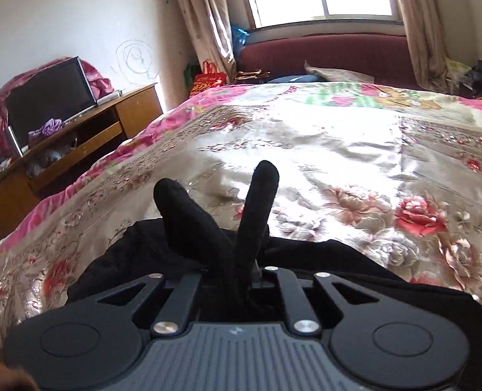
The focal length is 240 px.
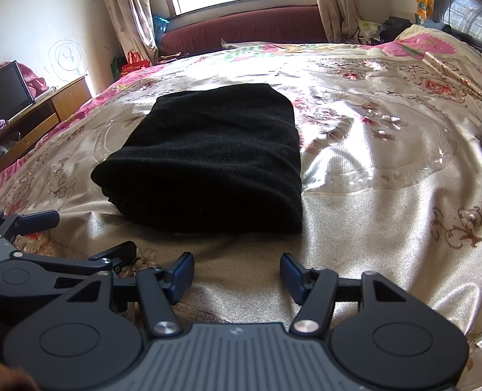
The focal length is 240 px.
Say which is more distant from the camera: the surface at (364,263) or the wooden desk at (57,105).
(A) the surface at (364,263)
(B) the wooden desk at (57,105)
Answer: B
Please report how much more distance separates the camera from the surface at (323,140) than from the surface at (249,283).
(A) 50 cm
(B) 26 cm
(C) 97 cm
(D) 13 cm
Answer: D
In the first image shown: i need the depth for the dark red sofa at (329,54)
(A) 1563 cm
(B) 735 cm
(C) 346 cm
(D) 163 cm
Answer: D
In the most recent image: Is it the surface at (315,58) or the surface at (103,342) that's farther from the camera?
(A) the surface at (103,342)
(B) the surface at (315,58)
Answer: B
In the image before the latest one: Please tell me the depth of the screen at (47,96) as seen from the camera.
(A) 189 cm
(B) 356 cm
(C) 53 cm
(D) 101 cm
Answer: D
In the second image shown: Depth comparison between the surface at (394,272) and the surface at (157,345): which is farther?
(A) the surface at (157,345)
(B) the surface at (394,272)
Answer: B
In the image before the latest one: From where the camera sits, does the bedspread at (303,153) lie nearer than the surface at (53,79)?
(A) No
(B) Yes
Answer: B
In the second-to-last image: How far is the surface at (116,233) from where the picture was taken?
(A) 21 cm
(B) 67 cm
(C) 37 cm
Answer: C
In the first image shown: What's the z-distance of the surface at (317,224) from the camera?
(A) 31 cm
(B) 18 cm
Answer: A
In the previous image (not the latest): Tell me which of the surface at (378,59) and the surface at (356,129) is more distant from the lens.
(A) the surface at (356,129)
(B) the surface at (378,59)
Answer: B
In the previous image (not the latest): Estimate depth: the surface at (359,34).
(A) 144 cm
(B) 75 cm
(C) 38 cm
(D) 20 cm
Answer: A
